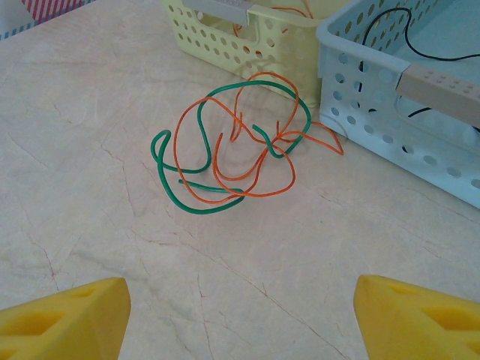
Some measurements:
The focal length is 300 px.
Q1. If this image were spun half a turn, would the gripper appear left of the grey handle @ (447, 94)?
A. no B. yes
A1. A.

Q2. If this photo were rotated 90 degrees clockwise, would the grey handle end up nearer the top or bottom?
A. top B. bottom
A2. B.

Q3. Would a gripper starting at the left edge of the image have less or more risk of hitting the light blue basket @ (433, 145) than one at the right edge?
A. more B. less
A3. B.

